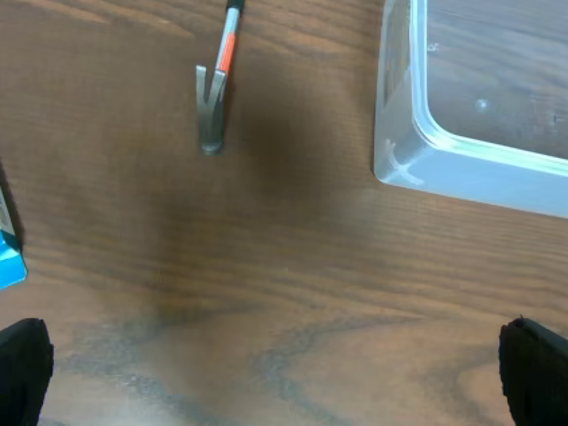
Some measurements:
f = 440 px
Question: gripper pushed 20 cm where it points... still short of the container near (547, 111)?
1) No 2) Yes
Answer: 2

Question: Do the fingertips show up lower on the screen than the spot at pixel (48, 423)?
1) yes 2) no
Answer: 2

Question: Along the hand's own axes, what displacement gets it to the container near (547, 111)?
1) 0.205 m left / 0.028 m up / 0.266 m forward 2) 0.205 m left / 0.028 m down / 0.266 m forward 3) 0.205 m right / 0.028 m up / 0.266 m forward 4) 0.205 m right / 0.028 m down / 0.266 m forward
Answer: 4

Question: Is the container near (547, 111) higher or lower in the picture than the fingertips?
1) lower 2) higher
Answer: 2

